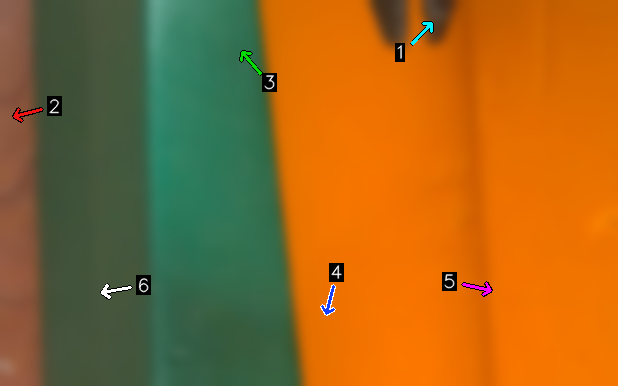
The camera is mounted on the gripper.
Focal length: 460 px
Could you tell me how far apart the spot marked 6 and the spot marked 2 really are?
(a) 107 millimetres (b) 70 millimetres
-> a
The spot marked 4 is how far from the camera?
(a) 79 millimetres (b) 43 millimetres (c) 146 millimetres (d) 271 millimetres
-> c
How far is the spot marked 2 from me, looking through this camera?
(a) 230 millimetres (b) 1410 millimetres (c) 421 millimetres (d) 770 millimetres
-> a
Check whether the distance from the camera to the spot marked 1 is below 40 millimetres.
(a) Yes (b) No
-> b
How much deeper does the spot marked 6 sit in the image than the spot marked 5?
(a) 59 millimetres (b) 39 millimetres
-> a
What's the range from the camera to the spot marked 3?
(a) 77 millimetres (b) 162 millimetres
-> b
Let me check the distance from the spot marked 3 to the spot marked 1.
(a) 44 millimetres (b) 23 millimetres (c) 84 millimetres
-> c
